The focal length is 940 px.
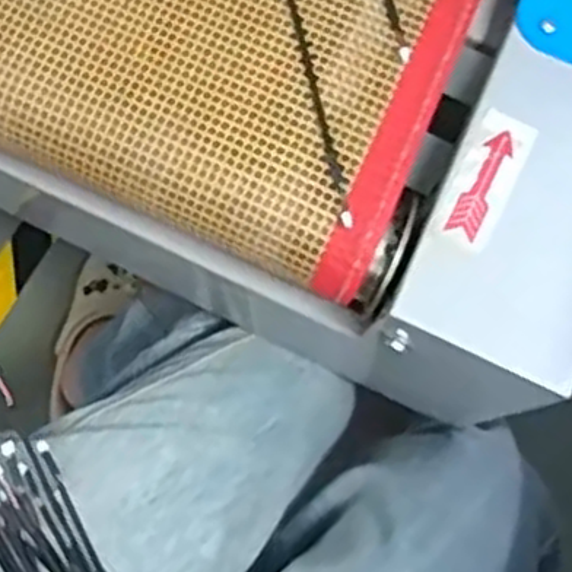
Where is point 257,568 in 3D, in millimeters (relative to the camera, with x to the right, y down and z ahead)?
(-19, 170, 594)

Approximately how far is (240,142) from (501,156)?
125 millimetres

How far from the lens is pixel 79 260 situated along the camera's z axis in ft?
3.323

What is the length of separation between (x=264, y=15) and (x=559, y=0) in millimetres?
145

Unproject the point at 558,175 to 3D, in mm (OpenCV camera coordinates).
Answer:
(126, -52, 451)

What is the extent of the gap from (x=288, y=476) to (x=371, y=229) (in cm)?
19.6

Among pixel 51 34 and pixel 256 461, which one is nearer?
pixel 51 34

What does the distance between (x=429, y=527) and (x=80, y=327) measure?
1.669 ft

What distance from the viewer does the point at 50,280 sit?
101.2 centimetres

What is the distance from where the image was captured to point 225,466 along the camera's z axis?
54.5cm

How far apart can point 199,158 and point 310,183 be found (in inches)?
2.26

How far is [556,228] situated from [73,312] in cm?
61.7

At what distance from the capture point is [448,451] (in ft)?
1.885

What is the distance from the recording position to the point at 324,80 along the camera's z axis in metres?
0.464

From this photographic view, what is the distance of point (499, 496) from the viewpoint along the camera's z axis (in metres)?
0.560

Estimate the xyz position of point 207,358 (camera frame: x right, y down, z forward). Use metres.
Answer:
(-0.049, 0.045, 0.591)

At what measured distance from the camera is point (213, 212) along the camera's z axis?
465 millimetres

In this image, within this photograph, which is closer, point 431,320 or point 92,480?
point 431,320

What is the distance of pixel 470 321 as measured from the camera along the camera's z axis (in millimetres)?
433

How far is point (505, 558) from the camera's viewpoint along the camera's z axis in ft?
1.781

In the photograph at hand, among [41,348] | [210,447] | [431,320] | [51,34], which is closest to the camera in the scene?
[431,320]

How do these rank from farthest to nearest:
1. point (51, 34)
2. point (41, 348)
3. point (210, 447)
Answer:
point (41, 348)
point (210, 447)
point (51, 34)

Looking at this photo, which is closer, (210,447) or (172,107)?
(172,107)
